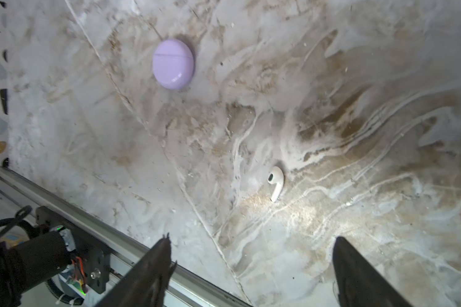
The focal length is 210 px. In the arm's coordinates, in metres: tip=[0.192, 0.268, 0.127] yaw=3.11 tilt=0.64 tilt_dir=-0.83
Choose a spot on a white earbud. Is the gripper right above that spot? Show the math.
White earbud: at (275, 182)
Going straight down, the gripper lands at: (304, 187)
Gap right in the image ≈ -0.025 m
Gap up in the image ≈ 0.002 m
Image right, in the arm's axes = (cos(yaw), sin(yaw)) = (cos(3.11), sin(3.11)) = (-1.000, 0.032)
Image up, in the arm's axes = (-sin(yaw), cos(yaw)) = (-0.032, -1.000)
Move = gap right × image right + gap up × image up = -0.025 × (-1.000, 0.032) + 0.002 × (-0.032, -1.000) = (0.025, -0.003) m
Target = tip + move = (0.192, 0.268) + (0.025, -0.003) = (0.217, 0.265) m
Length of the move = √(0.025² + (-0.003)²) = 0.025 m
Lined up (within 0.02 m)? 0.025 ≥ 0.02, so no
